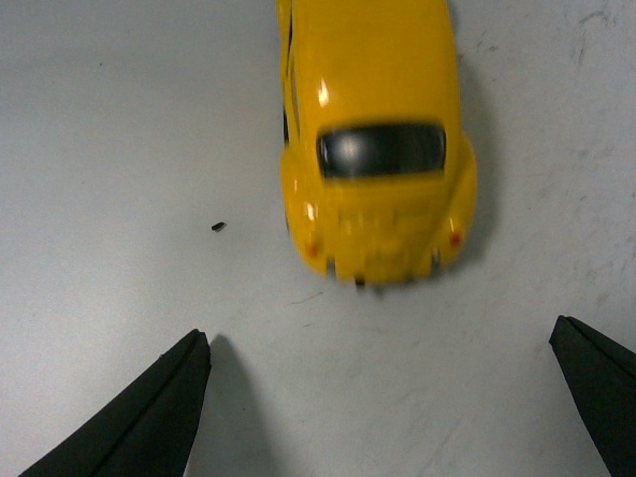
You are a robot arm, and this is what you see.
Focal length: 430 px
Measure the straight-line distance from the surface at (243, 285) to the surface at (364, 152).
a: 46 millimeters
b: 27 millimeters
a
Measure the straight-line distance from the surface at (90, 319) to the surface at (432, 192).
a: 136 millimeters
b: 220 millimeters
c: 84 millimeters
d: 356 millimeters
c
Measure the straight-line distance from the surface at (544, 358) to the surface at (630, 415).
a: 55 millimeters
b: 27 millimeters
b
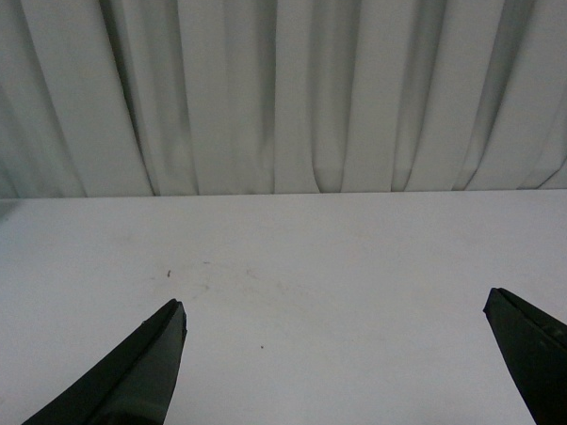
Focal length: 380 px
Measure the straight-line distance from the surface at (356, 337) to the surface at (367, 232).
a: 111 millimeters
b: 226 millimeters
b
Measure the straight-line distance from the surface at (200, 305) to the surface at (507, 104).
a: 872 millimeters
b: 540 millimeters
b
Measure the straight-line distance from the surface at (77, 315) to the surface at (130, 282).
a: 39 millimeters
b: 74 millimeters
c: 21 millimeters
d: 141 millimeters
b
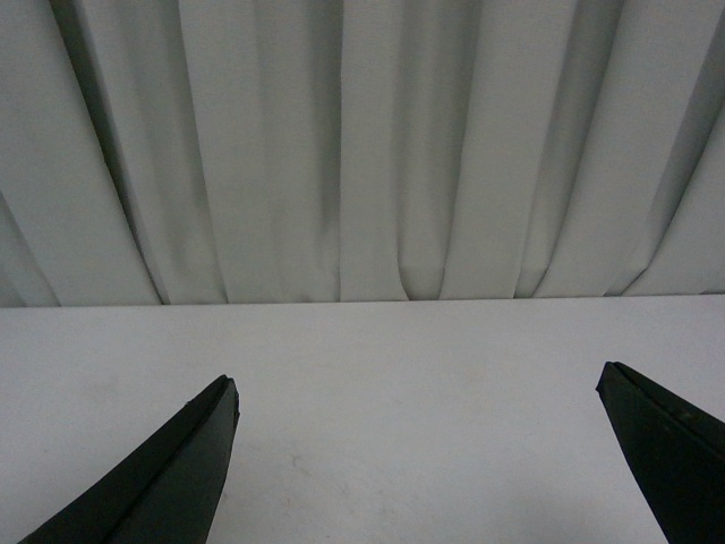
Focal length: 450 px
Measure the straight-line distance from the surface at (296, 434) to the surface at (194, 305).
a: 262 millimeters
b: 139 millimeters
a
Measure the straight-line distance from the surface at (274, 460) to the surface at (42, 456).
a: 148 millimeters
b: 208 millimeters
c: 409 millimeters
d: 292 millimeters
b
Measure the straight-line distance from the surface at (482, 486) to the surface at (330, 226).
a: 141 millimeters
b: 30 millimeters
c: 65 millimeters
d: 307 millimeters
d
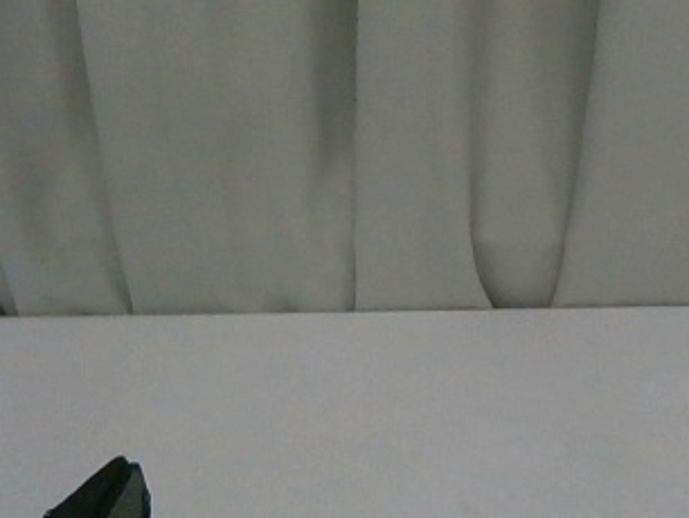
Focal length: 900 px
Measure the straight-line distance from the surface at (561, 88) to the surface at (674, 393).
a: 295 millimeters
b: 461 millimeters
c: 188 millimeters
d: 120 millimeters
c
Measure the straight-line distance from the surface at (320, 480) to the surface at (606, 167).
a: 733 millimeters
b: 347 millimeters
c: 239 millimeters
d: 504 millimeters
c
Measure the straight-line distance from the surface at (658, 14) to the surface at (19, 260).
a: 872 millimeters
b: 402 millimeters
b
